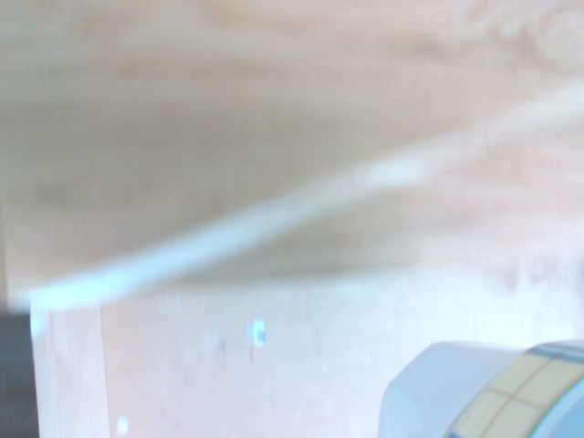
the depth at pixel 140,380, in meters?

0.385

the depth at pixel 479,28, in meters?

0.242

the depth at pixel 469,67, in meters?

0.242

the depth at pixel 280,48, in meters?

0.237

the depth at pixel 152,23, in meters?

0.232

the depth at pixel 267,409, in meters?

0.393

